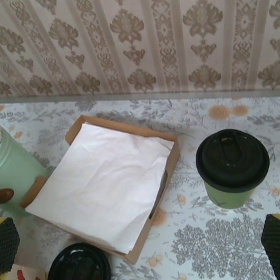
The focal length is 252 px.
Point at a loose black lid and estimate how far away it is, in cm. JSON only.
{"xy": [79, 269], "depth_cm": 36.3}
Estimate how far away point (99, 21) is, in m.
0.485
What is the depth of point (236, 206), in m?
0.369
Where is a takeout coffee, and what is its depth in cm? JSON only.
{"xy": [232, 168], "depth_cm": 30.1}
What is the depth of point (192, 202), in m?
0.410
